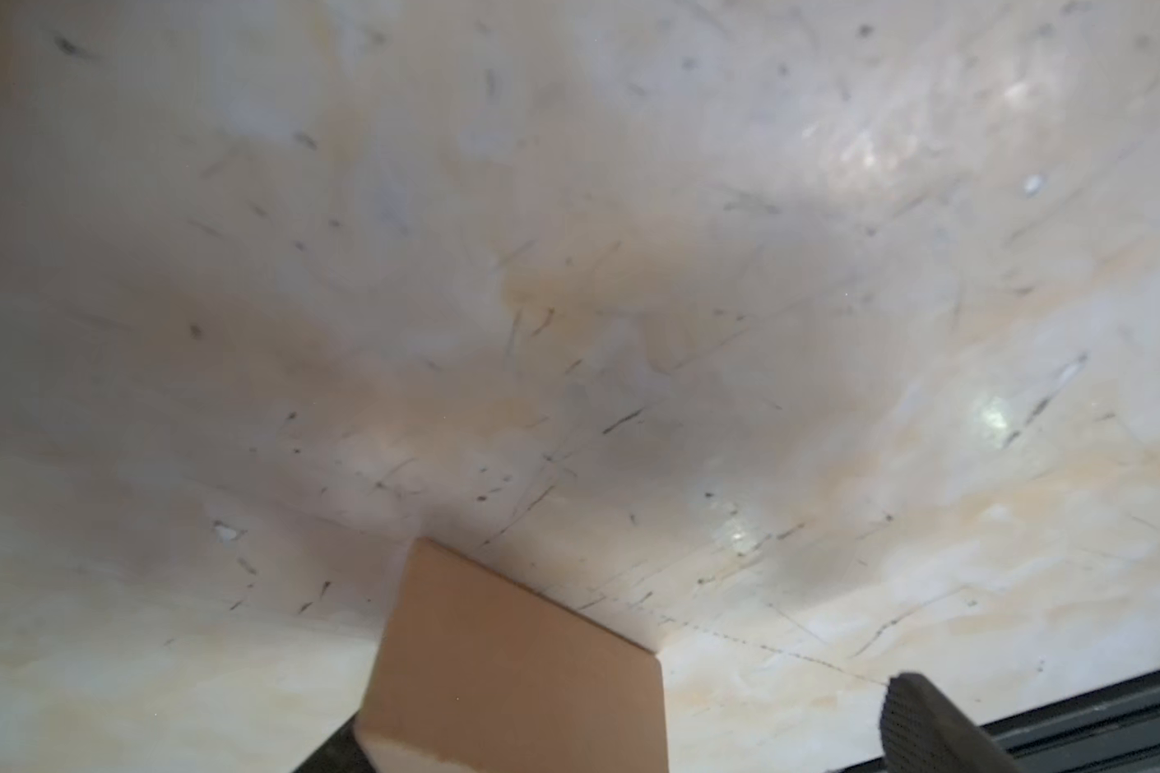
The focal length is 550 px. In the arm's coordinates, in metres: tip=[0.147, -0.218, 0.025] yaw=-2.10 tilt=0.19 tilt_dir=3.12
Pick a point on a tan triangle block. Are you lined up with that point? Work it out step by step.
Tan triangle block: pixel (520, 694)
Where the gripper would land: (642, 616)
Error right in the image ≈ -0.020 m
Error up in the image ≈ 0.009 m, ignoring height (the point only appears below the landing spot because of the viewpoint)
Image right, in the arm's axes = (cos(yaw), sin(yaw)) = (cos(-2.10), sin(-2.10)) = (-0.505, -0.863)
Image up, in the arm's axes = (-sin(yaw), cos(yaw)) = (0.863, -0.505)
Move = error right × image right + error up × image up = -0.020 × (-0.505, -0.863) + 0.009 × (0.863, -0.505) = (0.018, 0.013) m
Target = tip + move = (0.147, -0.218) + (0.018, 0.013) = (0.165, -0.205) m
Length of the move = √(0.018² + 0.013²) = 0.022 m
Lined up (within 0.02 m)? 0.022 ≥ 0.02, so no
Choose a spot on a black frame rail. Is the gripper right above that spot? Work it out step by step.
Black frame rail: pixel (1140, 705)
Where the gripper would land: (642, 616)
Error right in the image ≈ 0.133 m
Error up in the image ≈ -0.053 m
Image right, in the arm's axes = (cos(yaw), sin(yaw)) = (cos(-2.10), sin(-2.10)) = (-0.505, -0.863)
Image up, in the arm's axes = (-sin(yaw), cos(yaw)) = (0.863, -0.505)
Move = error right × image right + error up × image up = 0.133 × (-0.505, -0.863) + (-0.053) × (0.863, -0.505) = (-0.113, -0.088) m
Target = tip + move = (0.147, -0.218) + (-0.113, -0.088) = (0.034, -0.306) m
Length of the move = √((-0.113)² + (-0.088)²) = 0.143 m
Lined up (within 0.02 m)? 0.143 ≥ 0.02, so no
